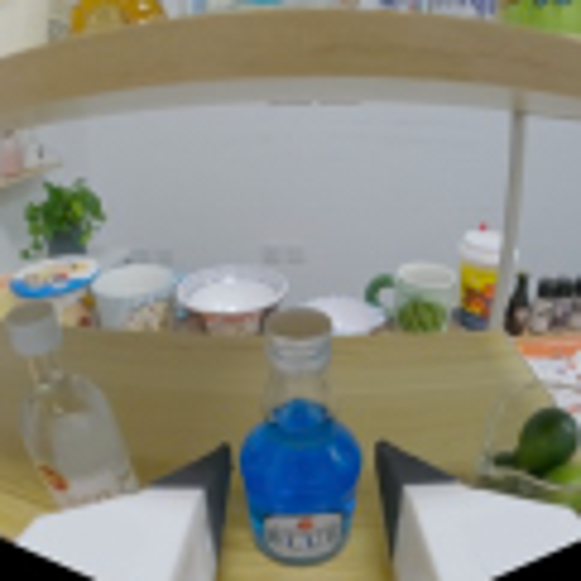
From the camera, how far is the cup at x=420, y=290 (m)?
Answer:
0.540 m
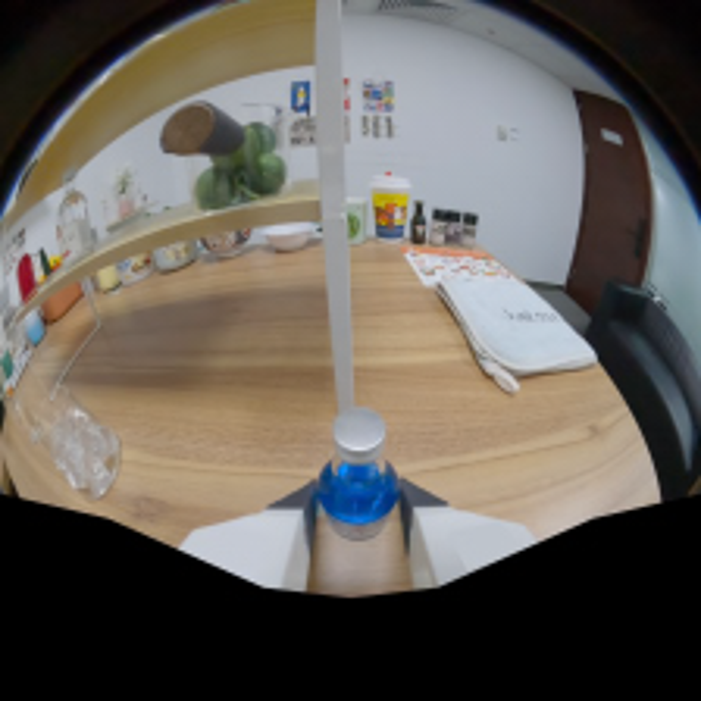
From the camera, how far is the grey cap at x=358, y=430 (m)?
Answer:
0.085 m
